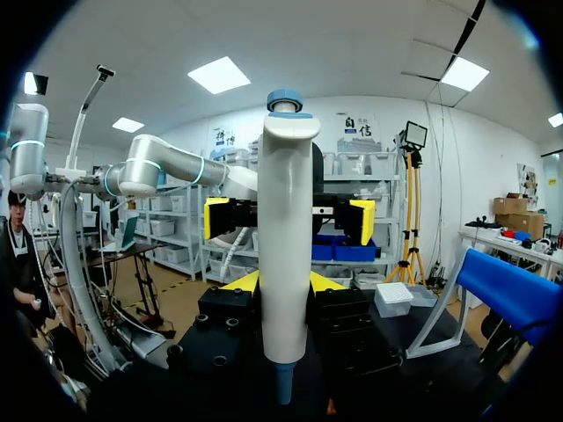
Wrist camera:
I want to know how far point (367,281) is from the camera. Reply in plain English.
The estimated depth of point (367,281) from the camera is 5.6 ft.
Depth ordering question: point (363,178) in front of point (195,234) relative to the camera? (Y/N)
Y
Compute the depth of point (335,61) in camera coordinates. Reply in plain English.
Looking through the camera, point (335,61) is about 4.9 ft away.
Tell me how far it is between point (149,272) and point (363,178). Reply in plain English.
The direct distance between point (149,272) and point (363,178) works out to 10.7 ft.
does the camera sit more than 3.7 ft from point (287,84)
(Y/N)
Y
